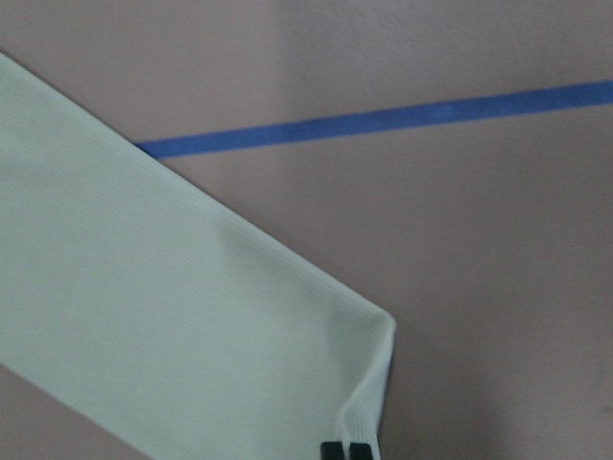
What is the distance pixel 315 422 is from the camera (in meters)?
0.221

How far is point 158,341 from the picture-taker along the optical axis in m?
0.238

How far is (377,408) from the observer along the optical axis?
0.695 ft

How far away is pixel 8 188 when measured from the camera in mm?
253

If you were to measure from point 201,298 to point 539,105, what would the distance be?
18.6cm

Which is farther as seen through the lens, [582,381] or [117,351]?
[117,351]

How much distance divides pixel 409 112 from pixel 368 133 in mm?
21

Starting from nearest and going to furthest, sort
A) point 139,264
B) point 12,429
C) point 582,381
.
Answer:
point 582,381
point 139,264
point 12,429

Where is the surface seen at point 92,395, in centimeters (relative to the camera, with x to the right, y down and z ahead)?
(-11.9, 9.2, 24.7)

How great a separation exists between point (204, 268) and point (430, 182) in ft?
0.396

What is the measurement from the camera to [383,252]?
21.3 centimetres

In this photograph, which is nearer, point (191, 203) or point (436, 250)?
point (436, 250)

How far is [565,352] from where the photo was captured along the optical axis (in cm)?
19.9

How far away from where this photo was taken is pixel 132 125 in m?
0.236

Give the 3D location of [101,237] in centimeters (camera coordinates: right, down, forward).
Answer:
(-11.2, 0.4, 24.2)

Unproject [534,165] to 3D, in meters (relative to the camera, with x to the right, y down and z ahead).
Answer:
(0.102, -0.029, 0.198)

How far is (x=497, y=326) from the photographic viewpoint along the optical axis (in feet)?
0.669

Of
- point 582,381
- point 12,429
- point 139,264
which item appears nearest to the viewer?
point 582,381

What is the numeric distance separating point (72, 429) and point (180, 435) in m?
0.068

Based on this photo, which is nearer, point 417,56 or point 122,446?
point 417,56

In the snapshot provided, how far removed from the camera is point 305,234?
0.220m

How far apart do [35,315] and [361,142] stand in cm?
20.6

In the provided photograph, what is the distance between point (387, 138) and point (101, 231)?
0.524 feet
